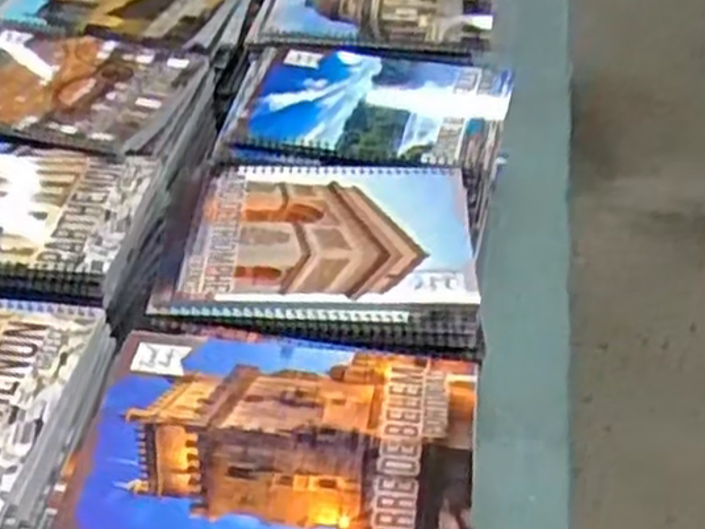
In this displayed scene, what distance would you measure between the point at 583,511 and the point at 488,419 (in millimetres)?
1131

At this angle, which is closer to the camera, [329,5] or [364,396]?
[364,396]

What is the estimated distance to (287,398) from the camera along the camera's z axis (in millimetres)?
506

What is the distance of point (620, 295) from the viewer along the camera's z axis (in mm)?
2052

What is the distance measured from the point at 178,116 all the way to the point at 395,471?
1.295ft

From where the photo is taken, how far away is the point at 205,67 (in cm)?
82.8

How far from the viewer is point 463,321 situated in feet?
1.883

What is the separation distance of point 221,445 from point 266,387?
1.86 inches

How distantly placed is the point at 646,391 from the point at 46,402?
1601 mm

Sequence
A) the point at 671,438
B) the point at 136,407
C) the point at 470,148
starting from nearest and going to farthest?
the point at 136,407 < the point at 470,148 < the point at 671,438

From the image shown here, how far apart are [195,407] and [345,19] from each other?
489mm

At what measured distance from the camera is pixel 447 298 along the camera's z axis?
0.576 metres

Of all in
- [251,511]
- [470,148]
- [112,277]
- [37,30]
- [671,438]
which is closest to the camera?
[251,511]

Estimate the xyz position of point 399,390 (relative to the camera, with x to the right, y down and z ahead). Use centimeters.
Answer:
(2.5, 6.8, 51.3)

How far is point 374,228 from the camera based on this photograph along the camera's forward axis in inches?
25.03

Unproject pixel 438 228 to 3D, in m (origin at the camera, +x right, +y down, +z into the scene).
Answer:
(0.056, -0.023, 0.638)

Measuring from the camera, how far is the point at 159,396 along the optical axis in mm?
503

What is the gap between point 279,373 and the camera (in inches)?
20.45

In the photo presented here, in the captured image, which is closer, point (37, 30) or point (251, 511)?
point (251, 511)

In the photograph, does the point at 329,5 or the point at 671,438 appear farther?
the point at 671,438

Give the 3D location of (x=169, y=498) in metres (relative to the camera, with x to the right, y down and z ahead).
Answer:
(-0.089, 0.113, 0.449)

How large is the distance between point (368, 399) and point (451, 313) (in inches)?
3.64

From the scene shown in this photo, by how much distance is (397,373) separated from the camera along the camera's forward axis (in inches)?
20.55
